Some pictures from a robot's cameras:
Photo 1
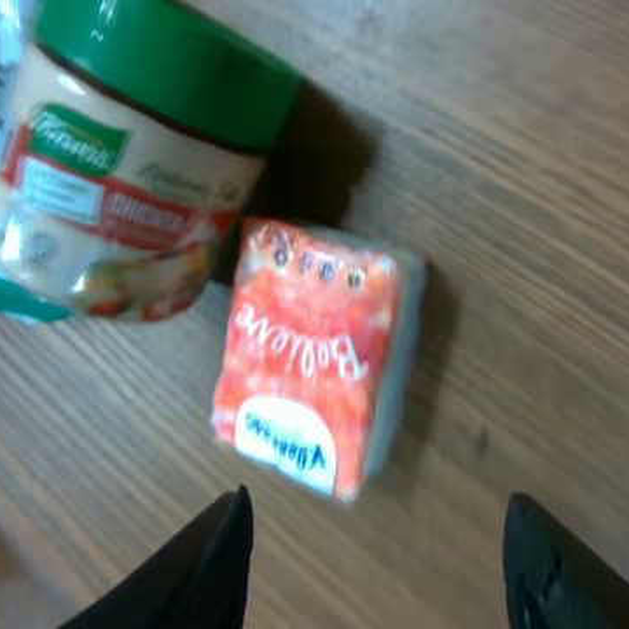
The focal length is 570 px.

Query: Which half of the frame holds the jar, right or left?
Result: Left.
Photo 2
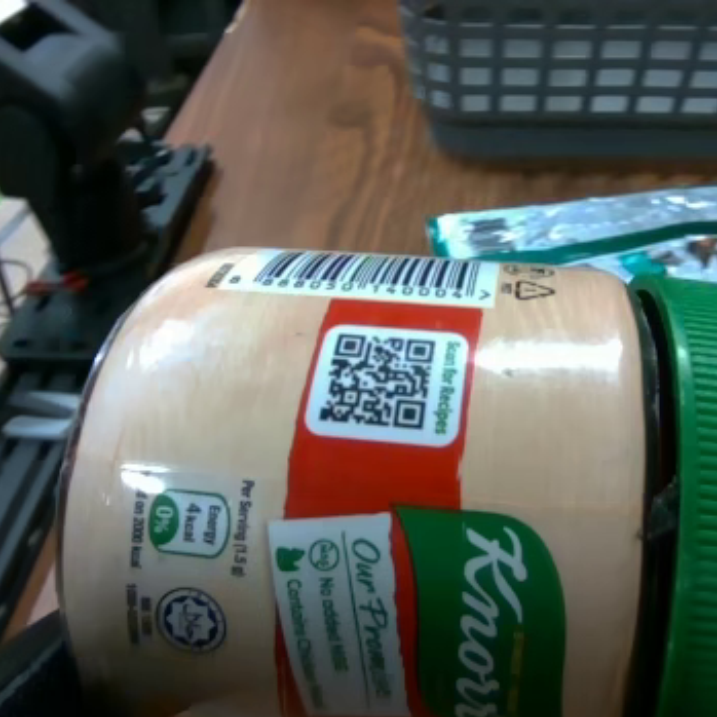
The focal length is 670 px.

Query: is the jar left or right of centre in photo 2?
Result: Right.
